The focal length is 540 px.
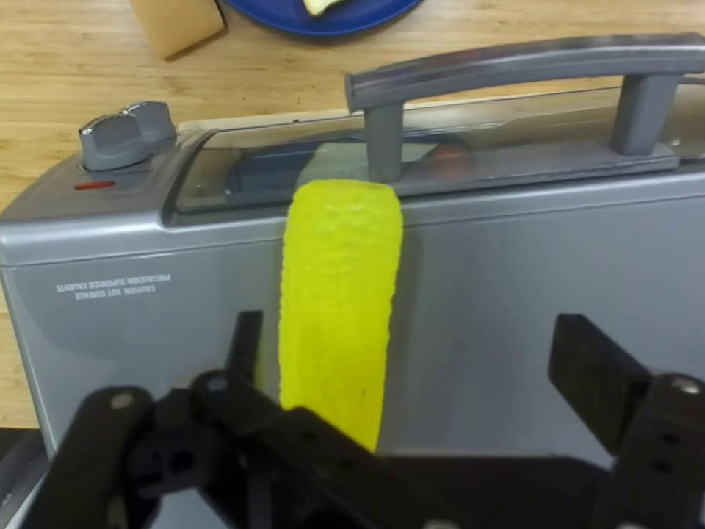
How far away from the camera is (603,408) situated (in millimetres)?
139

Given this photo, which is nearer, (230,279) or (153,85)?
(230,279)

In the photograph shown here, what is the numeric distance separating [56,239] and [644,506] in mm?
221

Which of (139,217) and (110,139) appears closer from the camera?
(139,217)

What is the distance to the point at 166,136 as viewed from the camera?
330 millimetres

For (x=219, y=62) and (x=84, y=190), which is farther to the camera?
(x=219, y=62)

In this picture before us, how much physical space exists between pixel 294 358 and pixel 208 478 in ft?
0.313

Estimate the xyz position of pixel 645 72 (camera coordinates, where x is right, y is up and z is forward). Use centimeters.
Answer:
(10.6, 7.0, 20.6)

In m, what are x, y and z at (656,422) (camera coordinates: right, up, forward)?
(0.054, -0.028, 0.101)

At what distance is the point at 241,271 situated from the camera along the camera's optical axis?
8.83 inches

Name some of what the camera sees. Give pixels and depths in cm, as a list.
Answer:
- handle (525, 67): 19.7 cm

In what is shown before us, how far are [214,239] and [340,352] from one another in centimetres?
7.0

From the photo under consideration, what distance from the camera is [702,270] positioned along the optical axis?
0.781ft

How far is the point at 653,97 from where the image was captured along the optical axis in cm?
21.6

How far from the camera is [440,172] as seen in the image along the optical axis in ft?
0.768

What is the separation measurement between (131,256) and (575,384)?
0.172m

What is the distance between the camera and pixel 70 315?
0.228m

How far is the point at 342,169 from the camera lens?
25.0cm
